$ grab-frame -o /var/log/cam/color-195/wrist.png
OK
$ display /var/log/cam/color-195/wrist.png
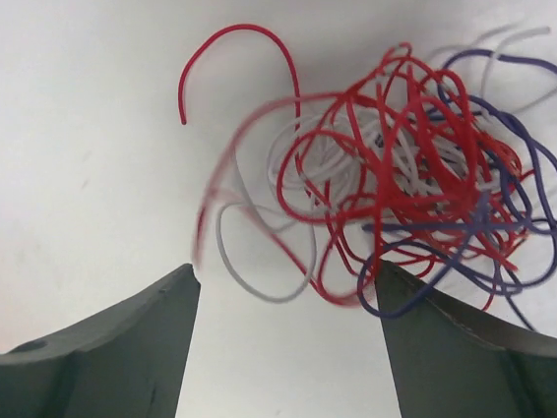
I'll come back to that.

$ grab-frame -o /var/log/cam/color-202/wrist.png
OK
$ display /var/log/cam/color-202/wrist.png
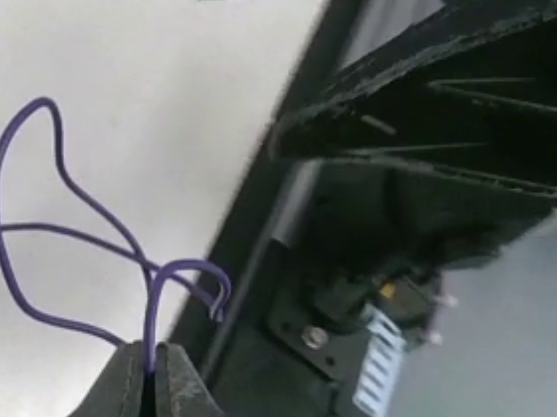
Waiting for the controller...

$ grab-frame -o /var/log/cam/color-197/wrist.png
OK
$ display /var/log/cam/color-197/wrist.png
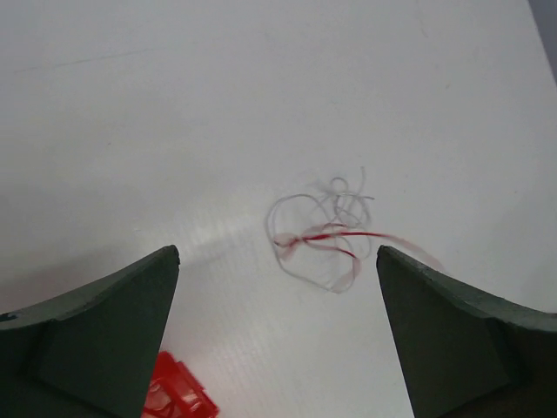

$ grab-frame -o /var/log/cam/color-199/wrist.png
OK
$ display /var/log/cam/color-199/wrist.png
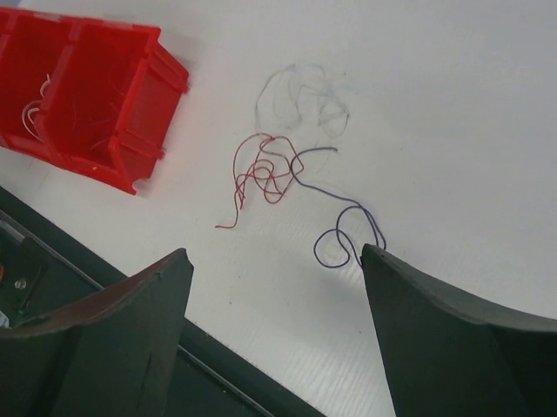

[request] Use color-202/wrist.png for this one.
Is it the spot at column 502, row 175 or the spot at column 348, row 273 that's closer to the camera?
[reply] The spot at column 502, row 175
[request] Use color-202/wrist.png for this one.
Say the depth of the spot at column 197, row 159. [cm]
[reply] 48.9 centimeters
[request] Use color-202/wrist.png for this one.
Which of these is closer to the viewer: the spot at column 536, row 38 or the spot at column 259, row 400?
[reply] The spot at column 536, row 38
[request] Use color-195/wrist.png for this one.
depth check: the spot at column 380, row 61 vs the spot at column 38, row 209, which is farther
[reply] The spot at column 38, row 209
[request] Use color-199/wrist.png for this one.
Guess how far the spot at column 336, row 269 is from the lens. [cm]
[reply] 33.3 centimeters
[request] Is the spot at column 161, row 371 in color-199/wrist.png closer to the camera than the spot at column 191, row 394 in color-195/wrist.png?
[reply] Yes
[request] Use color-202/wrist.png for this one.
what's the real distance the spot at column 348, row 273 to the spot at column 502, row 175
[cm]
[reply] 31.0 centimeters
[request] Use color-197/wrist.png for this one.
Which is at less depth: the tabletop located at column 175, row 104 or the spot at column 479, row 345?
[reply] The spot at column 479, row 345
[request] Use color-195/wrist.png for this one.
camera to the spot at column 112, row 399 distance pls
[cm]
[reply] 7.7 centimeters
